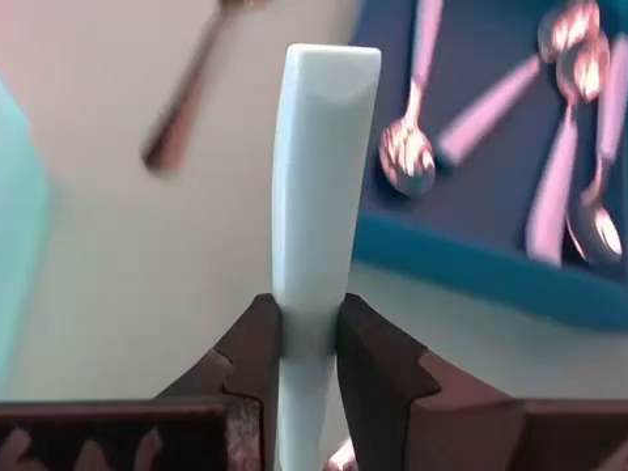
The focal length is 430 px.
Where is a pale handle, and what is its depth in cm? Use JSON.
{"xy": [544, 224], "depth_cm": 21.5}
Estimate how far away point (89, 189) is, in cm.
20.7
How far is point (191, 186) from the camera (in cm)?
21.2
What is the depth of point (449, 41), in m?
0.263
